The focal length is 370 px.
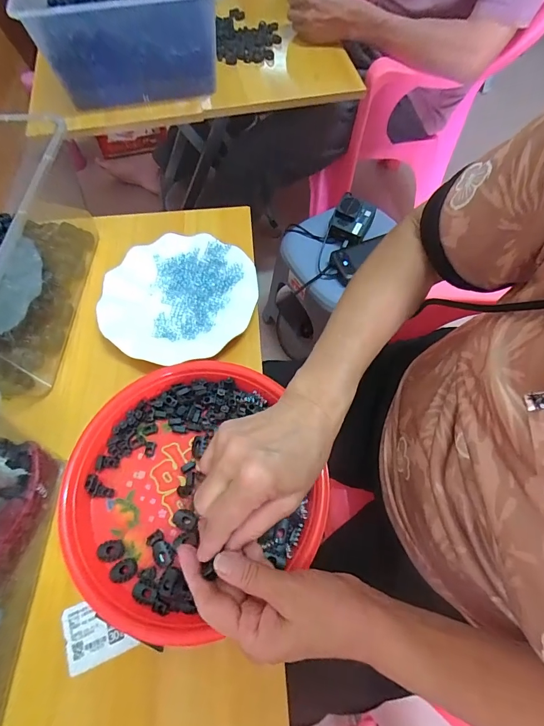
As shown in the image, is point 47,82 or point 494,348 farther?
point 47,82

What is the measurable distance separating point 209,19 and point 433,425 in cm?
65.9

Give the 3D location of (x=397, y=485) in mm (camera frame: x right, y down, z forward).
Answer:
(127, 124, 372)

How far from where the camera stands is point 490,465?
0.26 m

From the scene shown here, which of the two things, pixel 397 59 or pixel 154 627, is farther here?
pixel 397 59

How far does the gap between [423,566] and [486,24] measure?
2.798 feet

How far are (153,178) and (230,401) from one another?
1.18 metres

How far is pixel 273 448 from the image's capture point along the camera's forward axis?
0.25 meters

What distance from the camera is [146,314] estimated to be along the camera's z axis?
0.45 metres

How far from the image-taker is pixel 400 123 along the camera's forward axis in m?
0.84

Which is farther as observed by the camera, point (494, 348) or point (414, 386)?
point (414, 386)

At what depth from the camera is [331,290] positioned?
28.69 inches

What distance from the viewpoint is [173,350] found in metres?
0.42

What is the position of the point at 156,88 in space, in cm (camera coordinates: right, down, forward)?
(-19.9, -47.3, 63.9)

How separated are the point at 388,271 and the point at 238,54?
2.189 feet

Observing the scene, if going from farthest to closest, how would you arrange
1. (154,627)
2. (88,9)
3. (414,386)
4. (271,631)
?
(88,9) > (414,386) > (154,627) > (271,631)

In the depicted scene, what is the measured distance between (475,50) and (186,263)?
26.37 inches

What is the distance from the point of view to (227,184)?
0.94 meters

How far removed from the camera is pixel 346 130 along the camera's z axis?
809mm

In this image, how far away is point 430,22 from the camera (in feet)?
2.13

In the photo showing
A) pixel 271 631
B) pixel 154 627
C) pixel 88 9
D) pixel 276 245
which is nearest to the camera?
pixel 271 631

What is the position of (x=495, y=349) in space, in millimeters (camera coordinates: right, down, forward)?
(152, -9, 252)

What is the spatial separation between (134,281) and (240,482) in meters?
0.33
